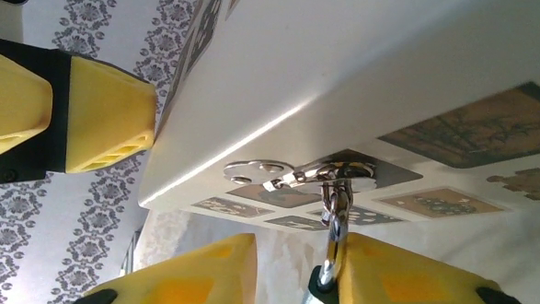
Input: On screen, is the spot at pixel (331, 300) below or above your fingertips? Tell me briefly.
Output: In the image, the spot at pixel (331, 300) is below the fingertips.
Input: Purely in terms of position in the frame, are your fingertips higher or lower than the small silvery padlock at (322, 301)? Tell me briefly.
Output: The fingertips are higher in the frame.
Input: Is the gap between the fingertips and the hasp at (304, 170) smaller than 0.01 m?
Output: no
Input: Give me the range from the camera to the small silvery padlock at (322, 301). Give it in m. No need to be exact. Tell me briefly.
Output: Approximately 0.09 m.
